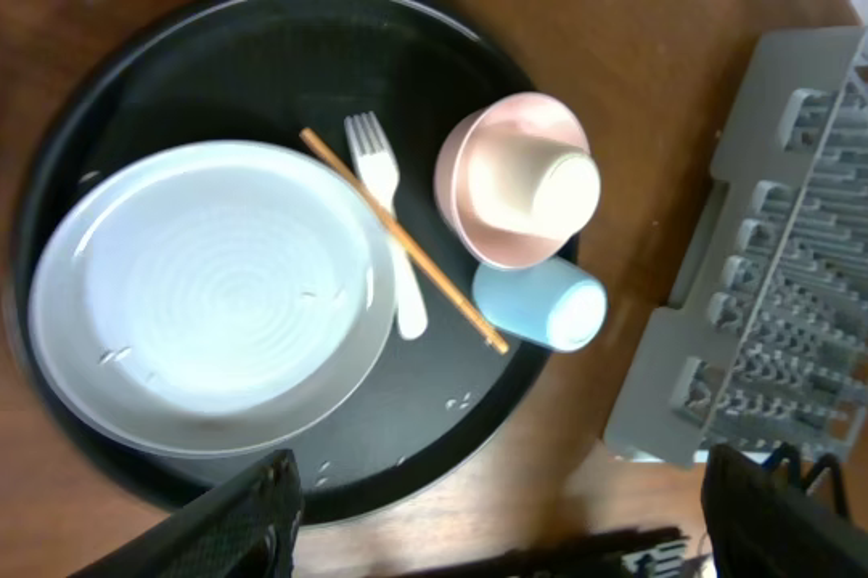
<question>Checking: how far is the fork at (373, 161) from my camera right now, in centimeters? Roughly is fine.</question>
<answer>Its depth is about 33cm.</answer>
<question>Does the end effector need a leftward or rightward shift to align with the fork at (373, 161)?</question>
<answer>I'd say left.</answer>
